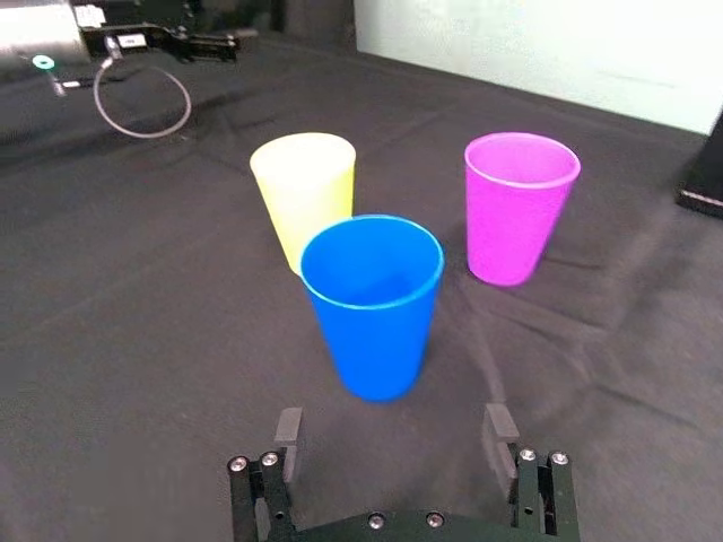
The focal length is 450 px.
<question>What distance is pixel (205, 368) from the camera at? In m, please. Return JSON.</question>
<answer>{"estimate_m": 0.259}</answer>
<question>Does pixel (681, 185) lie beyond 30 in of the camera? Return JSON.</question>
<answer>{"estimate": false}</answer>
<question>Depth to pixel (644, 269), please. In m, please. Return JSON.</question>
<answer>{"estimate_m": 0.301}</answer>
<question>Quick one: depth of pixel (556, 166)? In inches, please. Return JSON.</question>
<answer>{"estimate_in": 10.7}</answer>
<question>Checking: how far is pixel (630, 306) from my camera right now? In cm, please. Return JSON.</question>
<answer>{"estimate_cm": 27.8}</answer>
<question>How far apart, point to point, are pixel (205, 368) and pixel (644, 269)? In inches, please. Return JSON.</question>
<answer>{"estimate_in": 11.5}</answer>
